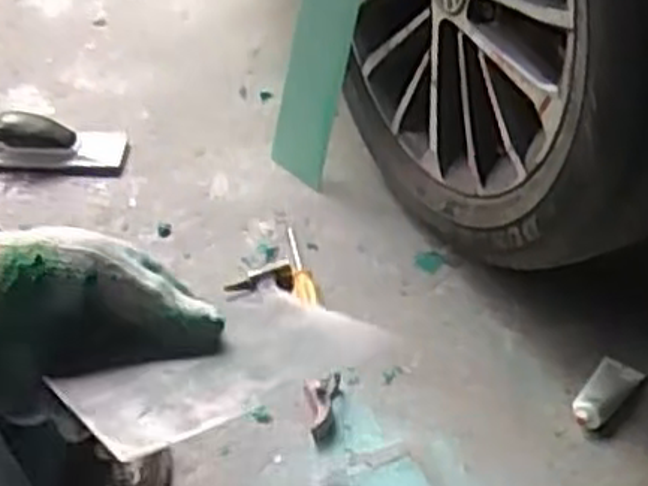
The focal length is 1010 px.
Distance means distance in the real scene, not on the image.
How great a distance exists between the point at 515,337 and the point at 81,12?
925mm

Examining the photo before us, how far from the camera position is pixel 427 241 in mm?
1207

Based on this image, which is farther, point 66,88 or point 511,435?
point 66,88

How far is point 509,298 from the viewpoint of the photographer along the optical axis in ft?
3.755

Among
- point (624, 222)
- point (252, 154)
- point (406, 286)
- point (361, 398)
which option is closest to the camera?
point (624, 222)

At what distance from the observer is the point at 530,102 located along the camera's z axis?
3.188 ft

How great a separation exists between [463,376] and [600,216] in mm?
242

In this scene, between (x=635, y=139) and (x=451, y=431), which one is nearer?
(x=635, y=139)

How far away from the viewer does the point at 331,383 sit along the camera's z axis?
1039 millimetres

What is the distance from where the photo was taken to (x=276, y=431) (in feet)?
3.305

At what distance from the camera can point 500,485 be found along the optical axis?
0.969 metres

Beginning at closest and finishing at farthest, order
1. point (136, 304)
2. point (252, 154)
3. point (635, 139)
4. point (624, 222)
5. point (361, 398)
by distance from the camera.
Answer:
1. point (136, 304)
2. point (635, 139)
3. point (624, 222)
4. point (361, 398)
5. point (252, 154)

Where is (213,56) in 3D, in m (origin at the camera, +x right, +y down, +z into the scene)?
(-0.169, -0.285, 1.536)

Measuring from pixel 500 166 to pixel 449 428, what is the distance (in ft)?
0.889

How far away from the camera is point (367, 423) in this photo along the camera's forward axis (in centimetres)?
101.7

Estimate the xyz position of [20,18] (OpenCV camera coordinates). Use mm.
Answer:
(-488, -361, 1617)

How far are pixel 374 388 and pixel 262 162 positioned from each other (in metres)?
0.370

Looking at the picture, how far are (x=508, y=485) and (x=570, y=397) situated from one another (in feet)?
0.410

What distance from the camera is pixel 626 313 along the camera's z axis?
1085mm

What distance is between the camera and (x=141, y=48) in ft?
5.134

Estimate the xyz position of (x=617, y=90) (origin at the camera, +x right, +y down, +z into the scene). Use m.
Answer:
(0.244, -0.127, 0.837)

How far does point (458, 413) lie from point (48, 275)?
69.6 centimetres

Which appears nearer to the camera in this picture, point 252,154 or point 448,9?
point 448,9
